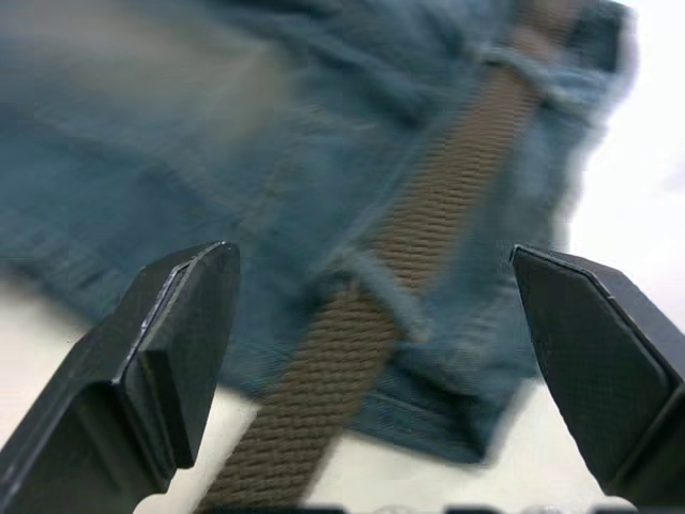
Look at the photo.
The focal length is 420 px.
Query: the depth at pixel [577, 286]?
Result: 7.6 centimetres
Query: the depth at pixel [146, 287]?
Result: 7.0 centimetres
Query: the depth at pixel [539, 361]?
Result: 9.1 centimetres
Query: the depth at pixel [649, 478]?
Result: 6.2 centimetres
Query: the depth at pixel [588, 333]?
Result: 7.3 centimetres
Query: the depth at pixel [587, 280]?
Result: 7.5 centimetres
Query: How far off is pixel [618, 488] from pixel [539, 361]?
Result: 2.8 centimetres
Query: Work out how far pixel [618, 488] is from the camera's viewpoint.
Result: 6.7 centimetres
